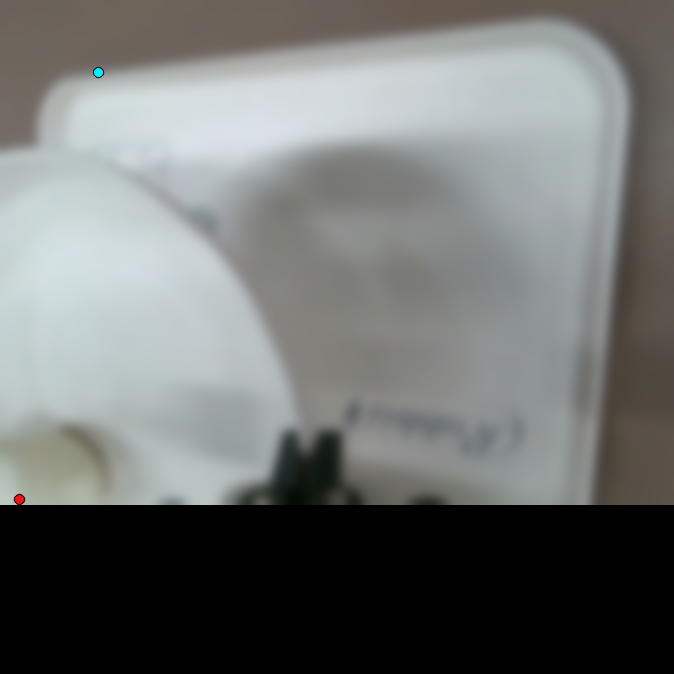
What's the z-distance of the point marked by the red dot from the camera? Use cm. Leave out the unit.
18.6
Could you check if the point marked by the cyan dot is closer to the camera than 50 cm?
Yes.
